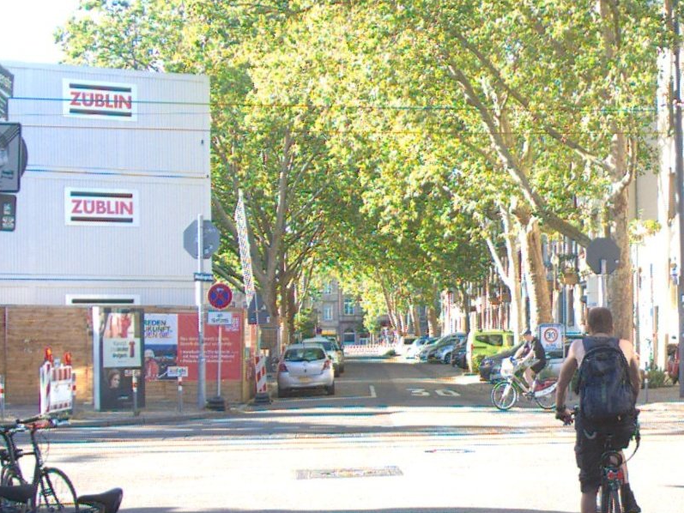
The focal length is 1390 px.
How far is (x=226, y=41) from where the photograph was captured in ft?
120

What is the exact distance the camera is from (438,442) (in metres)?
22.6

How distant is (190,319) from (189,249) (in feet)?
9.32

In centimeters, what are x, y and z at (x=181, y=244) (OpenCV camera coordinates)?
(-448, -29, 4050)

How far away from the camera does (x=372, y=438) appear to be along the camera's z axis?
23.8m

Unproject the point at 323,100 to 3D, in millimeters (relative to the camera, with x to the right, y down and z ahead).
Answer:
(-518, -4655, 44458)

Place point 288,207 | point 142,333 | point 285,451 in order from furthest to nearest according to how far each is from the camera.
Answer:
point 288,207
point 142,333
point 285,451

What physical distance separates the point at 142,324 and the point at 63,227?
588 cm

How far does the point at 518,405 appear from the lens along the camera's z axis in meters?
32.5

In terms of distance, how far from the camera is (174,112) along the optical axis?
1602 inches

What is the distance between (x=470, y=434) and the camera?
81.7ft

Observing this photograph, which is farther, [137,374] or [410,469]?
[137,374]

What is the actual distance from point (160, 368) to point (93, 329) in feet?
6.51

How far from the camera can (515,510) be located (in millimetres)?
12831

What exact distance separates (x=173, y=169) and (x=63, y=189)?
3.07 m

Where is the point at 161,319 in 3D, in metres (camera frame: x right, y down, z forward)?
(-4.81, 1.63, 38.43)

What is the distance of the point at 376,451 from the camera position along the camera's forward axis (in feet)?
67.0

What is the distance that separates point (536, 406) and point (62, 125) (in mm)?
15202

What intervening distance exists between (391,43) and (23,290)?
12.2 m

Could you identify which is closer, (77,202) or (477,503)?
(477,503)

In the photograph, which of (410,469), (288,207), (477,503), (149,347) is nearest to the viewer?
(477,503)

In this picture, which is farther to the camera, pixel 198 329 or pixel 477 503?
pixel 198 329

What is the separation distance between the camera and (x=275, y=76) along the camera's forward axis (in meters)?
42.0
